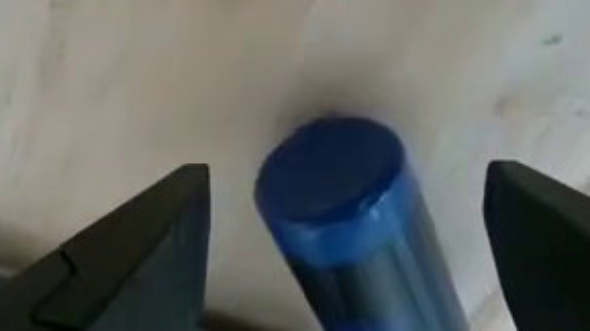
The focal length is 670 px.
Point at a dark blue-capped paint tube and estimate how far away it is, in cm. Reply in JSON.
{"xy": [366, 258], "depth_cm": 13.1}
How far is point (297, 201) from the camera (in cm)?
13.4
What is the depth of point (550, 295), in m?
0.092
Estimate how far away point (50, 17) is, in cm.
13.6
